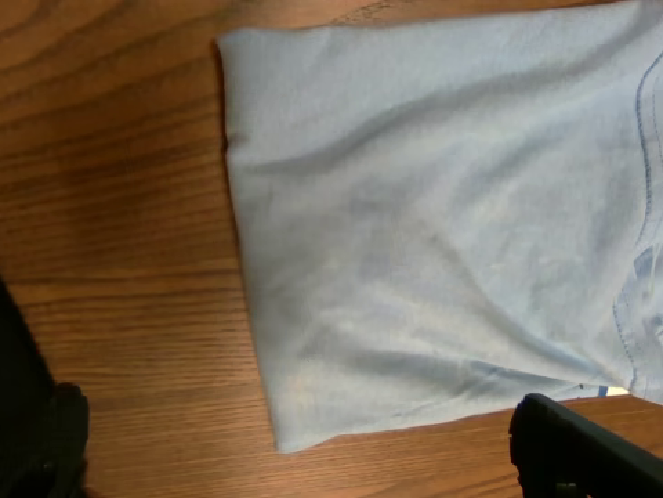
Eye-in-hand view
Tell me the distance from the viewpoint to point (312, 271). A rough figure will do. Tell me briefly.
Roughly 9 inches from the viewpoint.

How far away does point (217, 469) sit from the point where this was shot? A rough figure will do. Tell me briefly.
Depth: 10 inches.

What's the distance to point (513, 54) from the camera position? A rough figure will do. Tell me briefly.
It's 8 inches away.

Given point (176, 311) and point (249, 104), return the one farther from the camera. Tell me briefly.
Point (176, 311) is the more distant one.

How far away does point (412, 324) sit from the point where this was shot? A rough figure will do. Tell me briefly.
Roughly 9 inches from the viewpoint.

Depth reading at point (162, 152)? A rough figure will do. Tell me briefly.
The depth is 7 inches.

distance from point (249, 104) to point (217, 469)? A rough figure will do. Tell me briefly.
Just about 8 inches.

